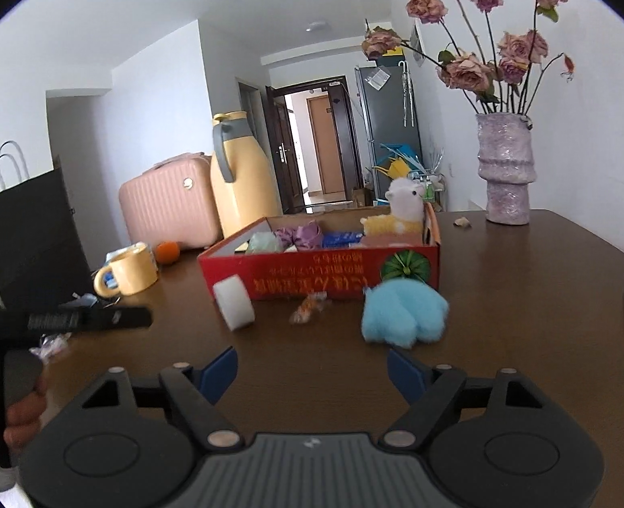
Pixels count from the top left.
How long would a straight line from the red cardboard box at pixel <313, 273> to the dark brown wooden tabletop at pixel <513, 296> be (m)? Digits only.

0.253

Which is closest to the camera between the surface at <358, 167> and the pink ribbed hard-shell case at pixel <167, 206>?

pink ribbed hard-shell case at pixel <167, 206>

how far apart the small wrapped sweet at pixel <308, 308> and the yellow ceramic mug at pixel <127, 271>
(in m) Digits only.

0.416

What's the range from the camera to the red cardboard box at pixel <313, 273> (m)? Digits only.

0.365

What's farther from the viewpoint: the tall yellow thermos jug at pixel <241, 178> or the light blue plush paw at pixel <402, 313>?

tall yellow thermos jug

